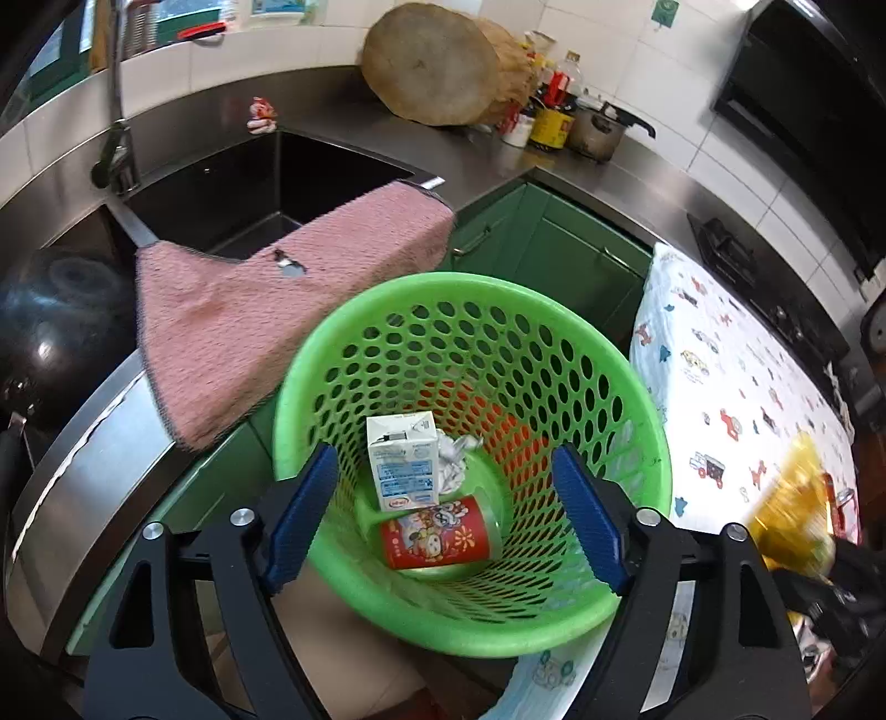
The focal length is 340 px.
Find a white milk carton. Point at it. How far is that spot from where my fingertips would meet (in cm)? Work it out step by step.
Where the fingertips would meet: pixel (445, 446), depth: about 13.1 cm
White milk carton: pixel (401, 443), depth: about 28.8 cm
Forward = object depth - fingertip depth = 28.8 - 13.1 = 15.7 cm
Right of the fingertips: about -3.8 cm
Down from the fingertips: about 4.0 cm
Total distance = sqrt(forward^2 + right^2 + down^2) = sqrt(15.7^2 + (-3.8)^2 + 4.0^2) = 16.6 cm
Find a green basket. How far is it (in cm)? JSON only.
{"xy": [503, 363], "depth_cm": 33.0}
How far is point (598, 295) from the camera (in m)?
0.742
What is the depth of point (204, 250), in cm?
48.8
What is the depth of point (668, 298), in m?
0.402
